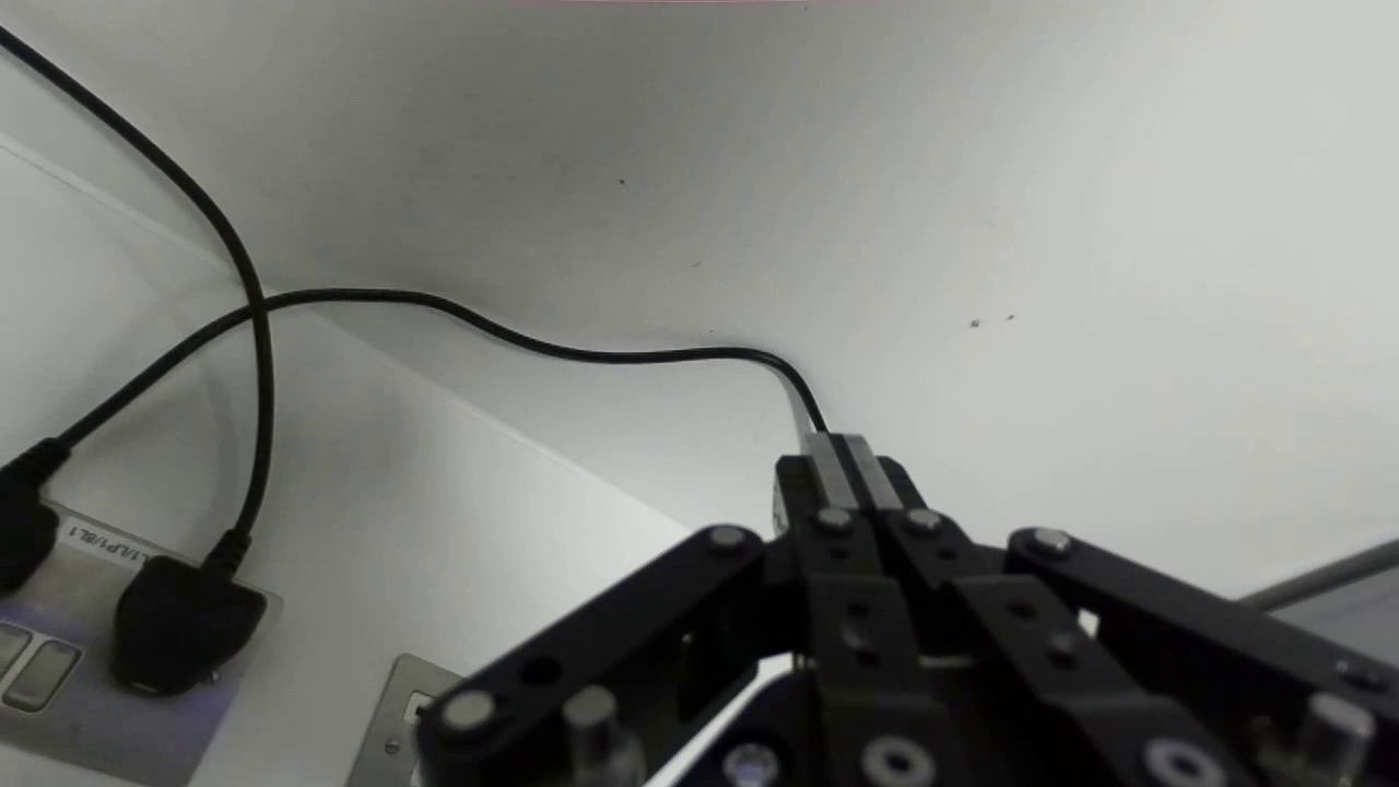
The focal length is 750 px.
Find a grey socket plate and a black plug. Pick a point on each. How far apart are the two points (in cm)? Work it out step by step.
Grey socket plate: pixel (410, 684), depth ≈ 36.7 cm
Black plug: pixel (187, 613), depth ≈ 30.3 cm
Difference in the image plane ≈ 8.6 cm
Depth difference = 36.7 − 30.3 = 6.4 cm
Total distance = √(difference in the image plane² + depth difference²) = √(8.6² + 6.4²) = 10.7 cm
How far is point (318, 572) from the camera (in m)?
0.368
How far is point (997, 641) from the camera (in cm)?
9.0
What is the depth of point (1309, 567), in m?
0.533
